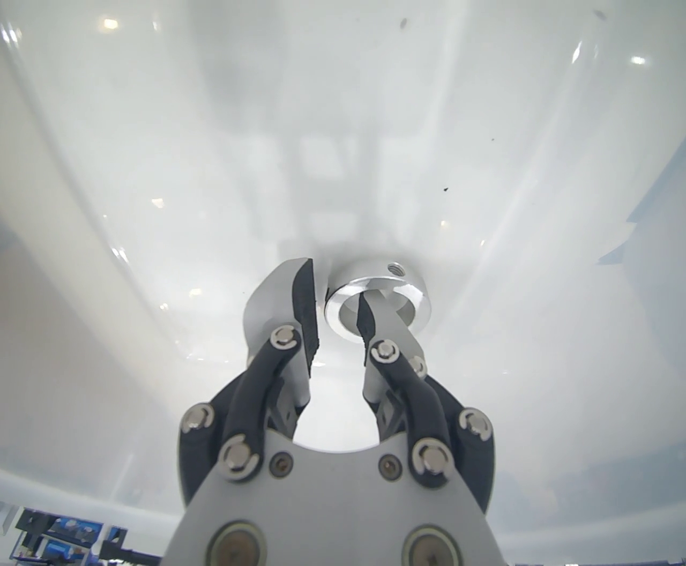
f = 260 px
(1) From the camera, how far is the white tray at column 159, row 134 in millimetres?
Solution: 83 millimetres.
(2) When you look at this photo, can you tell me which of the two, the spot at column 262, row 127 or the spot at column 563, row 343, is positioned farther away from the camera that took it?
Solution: The spot at column 563, row 343.
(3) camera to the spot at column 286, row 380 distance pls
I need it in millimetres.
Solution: 80 millimetres.
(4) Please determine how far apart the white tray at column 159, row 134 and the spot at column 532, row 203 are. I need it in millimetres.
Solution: 135 millimetres.
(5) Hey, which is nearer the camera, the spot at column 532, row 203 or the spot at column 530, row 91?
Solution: The spot at column 530, row 91.
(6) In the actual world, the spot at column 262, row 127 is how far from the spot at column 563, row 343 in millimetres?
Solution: 199 millimetres.
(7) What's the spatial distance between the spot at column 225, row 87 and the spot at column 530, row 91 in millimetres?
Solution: 89 millimetres.
